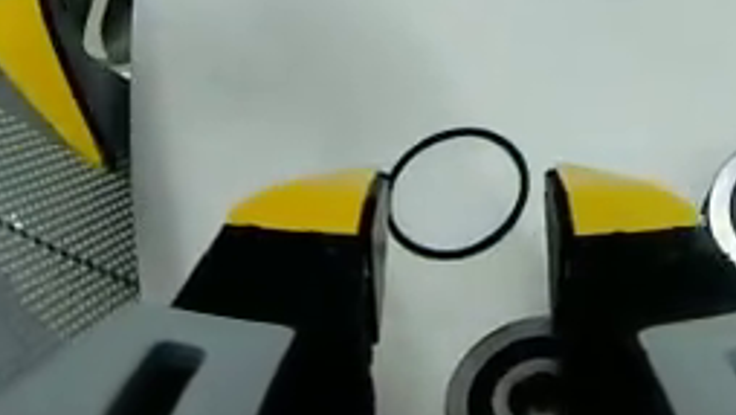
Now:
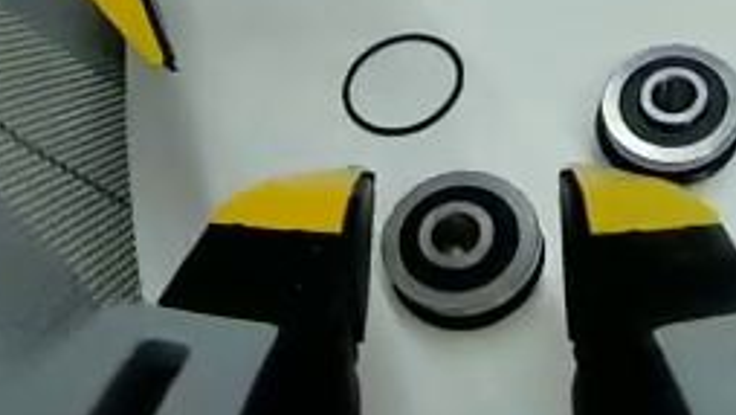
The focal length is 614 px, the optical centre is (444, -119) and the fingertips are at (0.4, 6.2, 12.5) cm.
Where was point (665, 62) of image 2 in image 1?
out of view
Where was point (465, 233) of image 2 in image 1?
[545, 393]
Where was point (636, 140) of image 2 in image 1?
out of view
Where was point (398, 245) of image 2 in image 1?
[466, 409]
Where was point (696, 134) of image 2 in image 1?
out of view
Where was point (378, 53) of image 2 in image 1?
[421, 153]
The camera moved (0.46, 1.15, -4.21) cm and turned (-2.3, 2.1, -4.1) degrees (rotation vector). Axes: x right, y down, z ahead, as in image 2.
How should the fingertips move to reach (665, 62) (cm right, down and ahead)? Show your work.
Same point in image 1: out of view, so can't triangulate
Depth ≈ 16.5 cm
Right of the camera ≈ 6.4 cm
Down from the camera ≈ 5.2 cm
From the fingertips = (right, down, depth) - fingertips = (6.4, 5.2, 16.5) - (0.4, 6.2, 12.5) = (6.0, -1.0, 4.0) cm
Is that point where the fingertips would close? no
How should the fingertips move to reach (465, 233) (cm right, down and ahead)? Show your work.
Same point in image 1: (545, 393)
Lens distortion: too large to triangulate
Depth ≈ 13.6 cm
Right of the camera ≈ 0.5 cm
Down from the camera ≈ 8.8 cm
From the fingertips = (right, down, depth) - fingertips = (0.5, 8.8, 13.6) - (0.4, 6.2, 12.5) = (0.1, 2.6, 1.1) cm
Is that point where the fingertips would close? no
